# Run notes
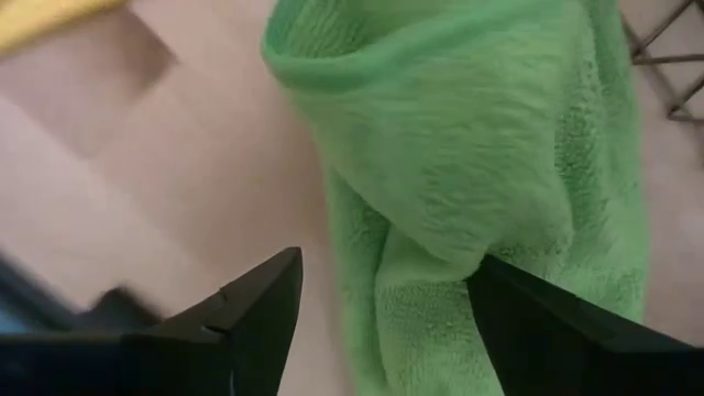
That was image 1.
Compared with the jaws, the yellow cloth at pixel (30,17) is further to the left in the image.
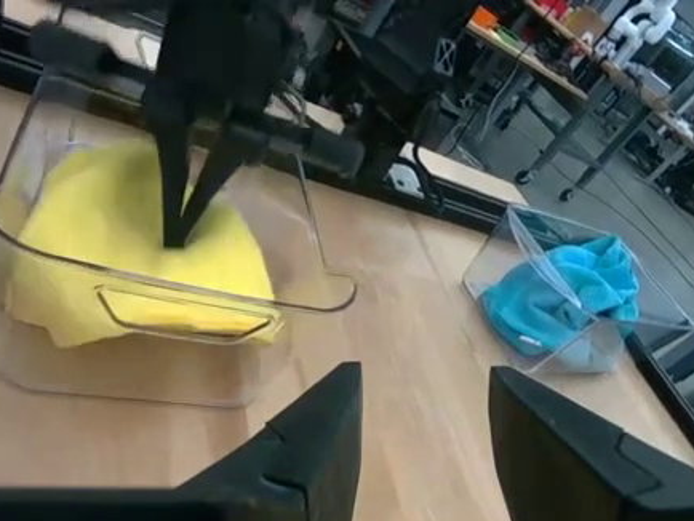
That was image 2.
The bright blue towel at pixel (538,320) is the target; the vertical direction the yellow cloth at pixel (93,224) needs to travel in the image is down.
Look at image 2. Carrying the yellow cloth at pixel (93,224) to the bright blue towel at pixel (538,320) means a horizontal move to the right in the frame.
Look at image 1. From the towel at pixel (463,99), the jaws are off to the left as seen in the photo.
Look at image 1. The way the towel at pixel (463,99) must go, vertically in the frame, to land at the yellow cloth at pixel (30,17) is up.
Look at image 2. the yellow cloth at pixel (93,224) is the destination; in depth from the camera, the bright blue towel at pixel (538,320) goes closer
